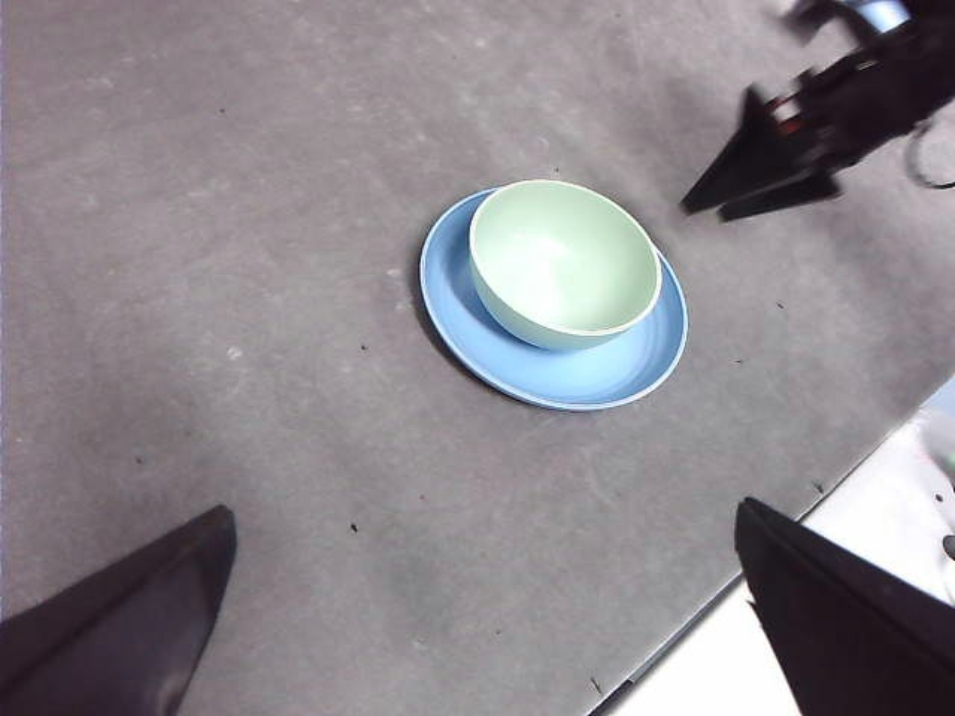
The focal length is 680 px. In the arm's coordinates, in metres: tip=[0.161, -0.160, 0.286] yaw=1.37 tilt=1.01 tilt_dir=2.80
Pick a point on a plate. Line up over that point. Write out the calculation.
Plate: pixel (625, 367)
Spot straight below the gripper: below the image
Error right in the image ≈ 0.152 m
Error up in the image ≈ 0.232 m
Image right, in the arm's axes = (cos(yaw), sin(yaw)) = (cos(1.37), sin(1.37)) = (0.199, 0.980)
Image up, in the arm's axes = (-sin(yaw), cos(yaw)) = (-0.980, 0.199)
Move = error right × image right + error up × image up = 0.152 × (0.199, 0.980) + 0.232 × (-0.980, 0.199) = (-0.197, 0.195) m
Goal = tip + move = (0.161, -0.160) + (-0.197, 0.195) = (-0.036, 0.035) m
Length of the move = √((-0.197)² + 0.195²) = 0.277 m
Lined up to begin with (within 0.02 m)? 0.277 ≥ 0.02, so no
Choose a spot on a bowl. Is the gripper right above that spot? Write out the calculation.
Bowl: pixel (564, 263)
Spot straight below the gripper: below the image
Error right in the image ≈ 0.111 m
Error up in the image ≈ 0.322 m
Image right, in the arm's axes = (cos(yaw), sin(yaw)) = (cos(1.37), sin(1.37)) = (0.199, 0.980)
Image up, in the arm's axes = (-sin(yaw), cos(yaw)) = (-0.980, 0.199)
Move = error right × image right + error up × image up = 0.111 × (0.199, 0.980) + 0.322 × (-0.980, 0.199) = (-0.293, 0.173) m
Goal = tip + move = (0.161, -0.160) + (-0.293, 0.173) = (-0.132, 0.013) m
Length of the move = √((-0.293)² + 0.173²) = 0.340 m
Lined up (within 0.02 m)? 0.340 ≥ 0.02, so no
